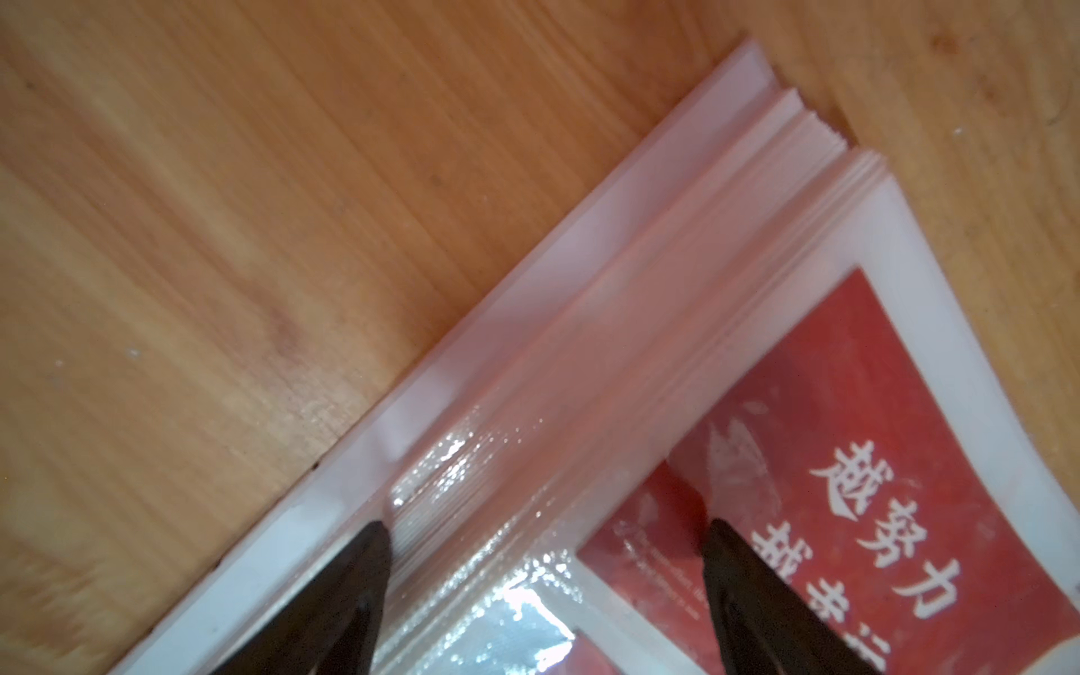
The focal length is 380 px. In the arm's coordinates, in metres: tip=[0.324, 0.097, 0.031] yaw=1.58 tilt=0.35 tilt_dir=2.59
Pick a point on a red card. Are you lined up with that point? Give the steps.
Red card: at (823, 458)
Spot straight below the gripper: (541, 544)
Offset right in the picture ≈ 0.071 m
Offset up in the picture ≈ 0.020 m
Picture right, in the arm's axes = (cos(yaw), sin(yaw)) = (cos(1.58), sin(1.58)) = (-0.009, 1.000)
Picture up, in the arm's axes = (-sin(yaw), cos(yaw)) = (-1.000, -0.009)
Move = offset right × picture right + offset up × picture up = 0.071 × (-0.009, 1.000) + 0.020 × (-1.000, -0.009) = (-0.021, 0.071) m
Goal = tip + move = (0.324, 0.097) + (-0.021, 0.071) = (0.303, 0.168) m
Distance to move = √((-0.021)² + 0.071²) = 0.074 m
Lined up (within 0.02 m)? 0.074 ≥ 0.02, so no
